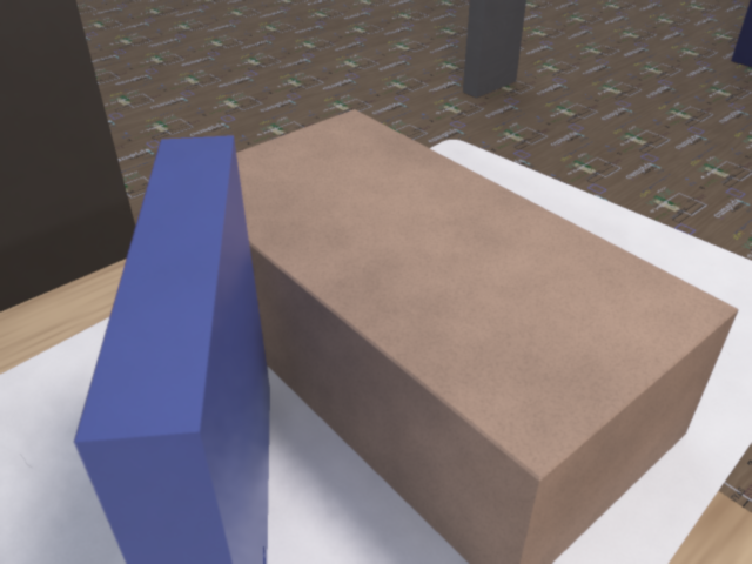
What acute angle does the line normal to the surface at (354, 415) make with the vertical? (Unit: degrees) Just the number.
90
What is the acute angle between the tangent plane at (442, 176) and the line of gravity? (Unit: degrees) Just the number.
90
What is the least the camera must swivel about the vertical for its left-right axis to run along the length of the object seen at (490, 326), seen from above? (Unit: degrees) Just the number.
50
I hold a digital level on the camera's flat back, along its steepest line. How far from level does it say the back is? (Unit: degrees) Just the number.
51
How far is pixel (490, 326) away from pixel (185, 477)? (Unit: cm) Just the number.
13.1
